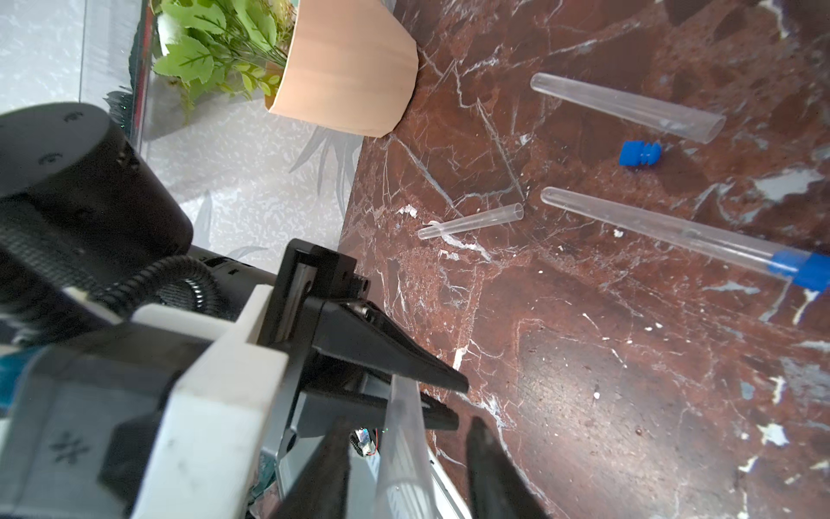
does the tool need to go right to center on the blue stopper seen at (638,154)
yes
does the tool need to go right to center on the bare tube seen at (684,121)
yes
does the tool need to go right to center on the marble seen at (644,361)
yes
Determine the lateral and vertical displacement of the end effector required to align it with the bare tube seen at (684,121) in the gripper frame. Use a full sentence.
Move the gripper 18.0 cm to the right and 7.9 cm up.
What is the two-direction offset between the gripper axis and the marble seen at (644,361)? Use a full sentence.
It's 16.2 cm to the right and 5.8 cm down in the gripper's frame.
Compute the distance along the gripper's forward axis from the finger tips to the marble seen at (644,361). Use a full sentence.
To be level with the marble seen at (644,361), the gripper must still advance 8.8 cm.
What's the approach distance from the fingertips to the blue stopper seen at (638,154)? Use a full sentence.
The approach-axis offset between the TCP and the blue stopper seen at (638,154) is 14.9 cm.
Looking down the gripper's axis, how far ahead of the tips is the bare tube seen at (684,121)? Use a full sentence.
Moving straight along its axis, the tool tip reaches the level of the bare tube seen at (684,121) after 14.7 cm.
